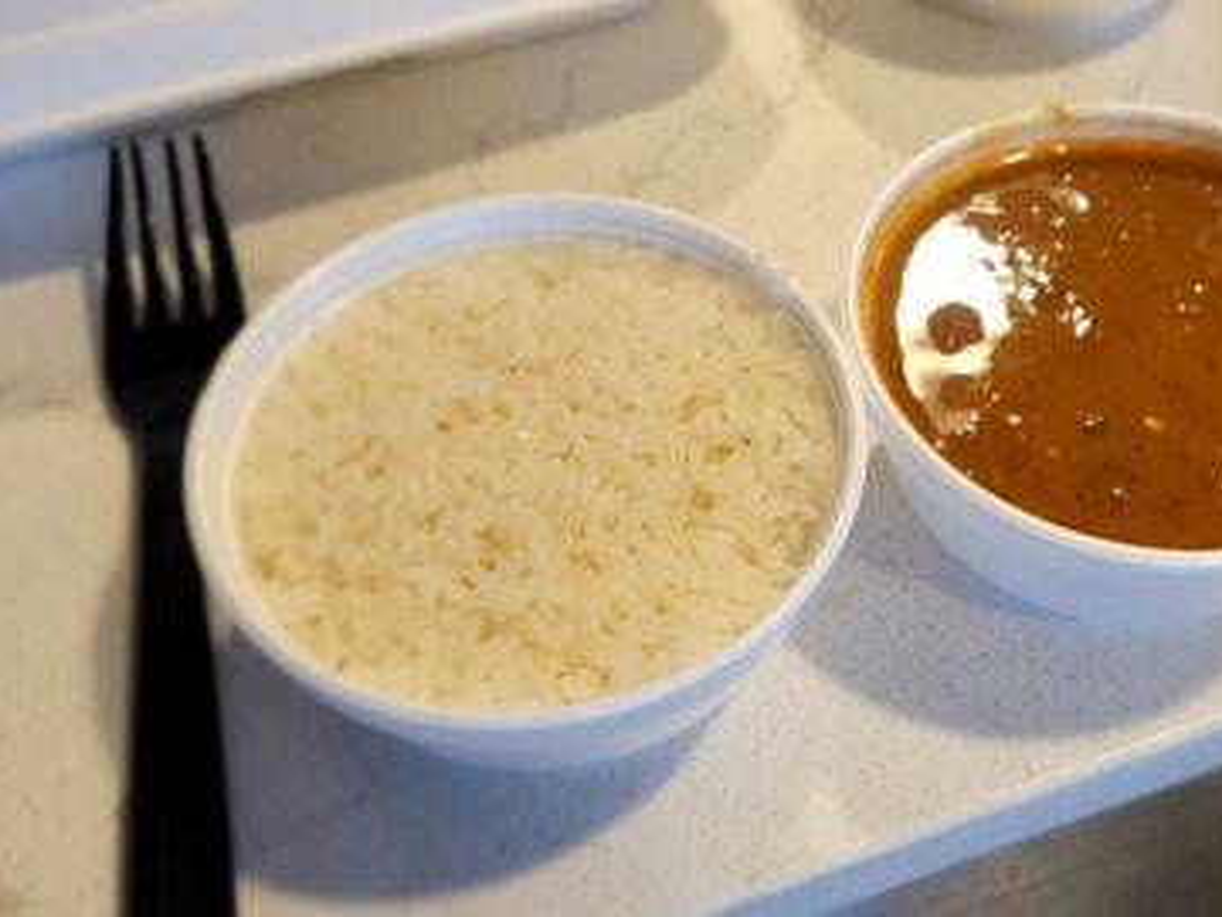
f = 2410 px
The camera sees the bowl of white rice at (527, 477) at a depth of 40.9 centimeters.
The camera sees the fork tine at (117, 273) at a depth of 45.9 centimeters.
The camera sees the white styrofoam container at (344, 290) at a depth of 42.8 centimeters.
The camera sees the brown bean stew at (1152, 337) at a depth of 43.5 centimeters.
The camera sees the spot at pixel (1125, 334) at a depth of 43.5 centimeters.
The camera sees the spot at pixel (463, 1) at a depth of 46.9 centimeters.
